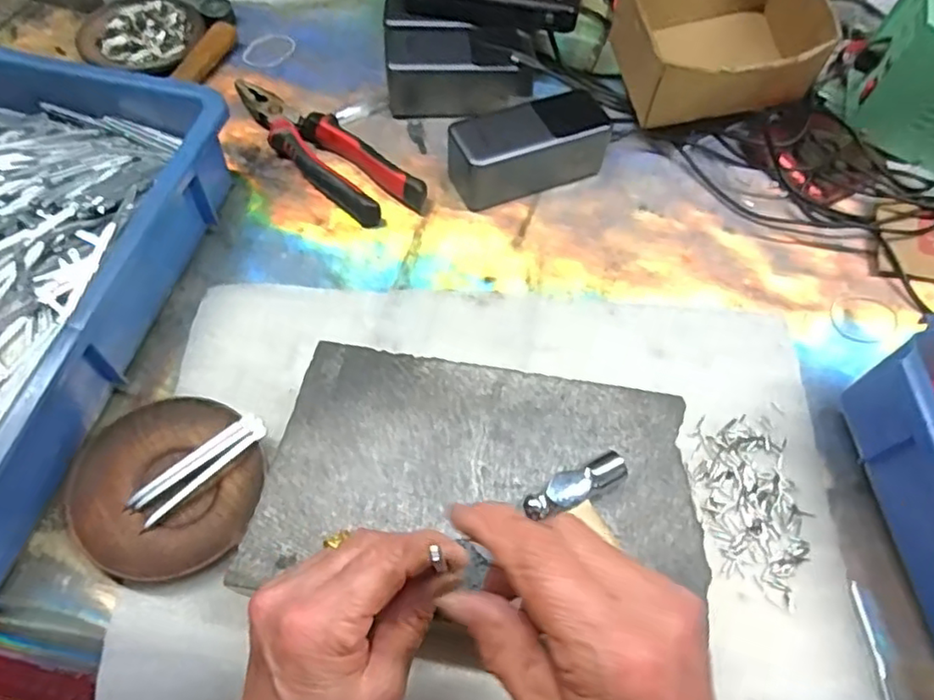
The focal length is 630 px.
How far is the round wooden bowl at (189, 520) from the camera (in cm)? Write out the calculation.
Edge pixels: (63, 490), (261, 490)
Actual size parallel to the image plane ≈ 12.4 cm
Apparent size = 261 - 63 = 198 px
Distance = focal length × actual size / apparent size = 630 × 12.4 / 198 = 39.5 cm
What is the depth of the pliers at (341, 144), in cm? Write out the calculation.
Edge pixels: (237, 79), (420, 213)
Actual size parallel to the image plane ≈ 19.3 cm
Apparent size = √((420 - 237)² + (213 - 79)²) = 227 px
Distance = focal length × actual size / apparent size = 630 × 19.3 / 227 = 53.6 cm
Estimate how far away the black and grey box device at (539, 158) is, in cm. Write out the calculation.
Edge pixels: (447, 173), (611, 123)
Actual size parallel to the image plane ≈ 14.3 cm
Apparent size = √((611 - 447)² + (173 - 123)²) = 171 px
Distance = focal length × actual size / apparent size = 630 × 14.3 / 171 = 52.7 cm
